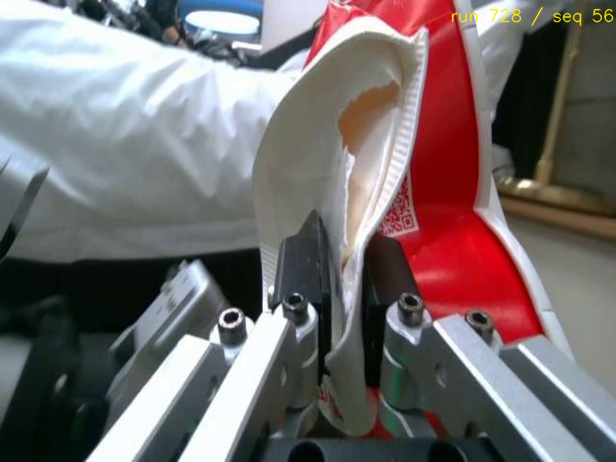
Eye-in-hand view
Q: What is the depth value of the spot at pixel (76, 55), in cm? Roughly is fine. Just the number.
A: 43
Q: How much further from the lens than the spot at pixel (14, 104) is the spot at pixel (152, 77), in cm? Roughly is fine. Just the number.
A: 8
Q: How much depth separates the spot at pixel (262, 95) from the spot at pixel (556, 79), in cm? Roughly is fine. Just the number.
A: 13
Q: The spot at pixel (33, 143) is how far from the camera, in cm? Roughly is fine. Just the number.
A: 39
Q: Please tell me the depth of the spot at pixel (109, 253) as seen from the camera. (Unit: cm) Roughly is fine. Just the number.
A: 43
